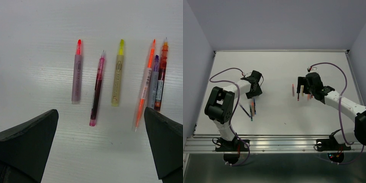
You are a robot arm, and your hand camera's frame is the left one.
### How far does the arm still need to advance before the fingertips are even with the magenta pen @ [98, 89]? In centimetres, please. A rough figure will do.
8 centimetres

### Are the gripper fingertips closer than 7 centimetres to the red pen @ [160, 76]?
no

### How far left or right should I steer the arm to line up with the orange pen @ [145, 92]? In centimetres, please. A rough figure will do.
7 centimetres right

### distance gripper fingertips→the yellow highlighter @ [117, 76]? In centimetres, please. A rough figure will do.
10 centimetres

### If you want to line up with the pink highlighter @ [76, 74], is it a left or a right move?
left

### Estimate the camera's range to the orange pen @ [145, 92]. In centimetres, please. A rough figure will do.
23 centimetres

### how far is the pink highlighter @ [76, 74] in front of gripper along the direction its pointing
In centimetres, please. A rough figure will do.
10 centimetres

